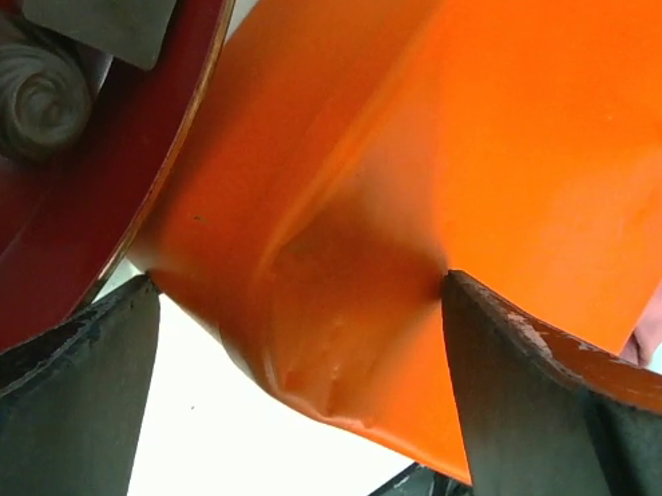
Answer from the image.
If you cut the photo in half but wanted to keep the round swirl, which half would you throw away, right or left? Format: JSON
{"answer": "right"}

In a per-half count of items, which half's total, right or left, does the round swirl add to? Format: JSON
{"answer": "left"}

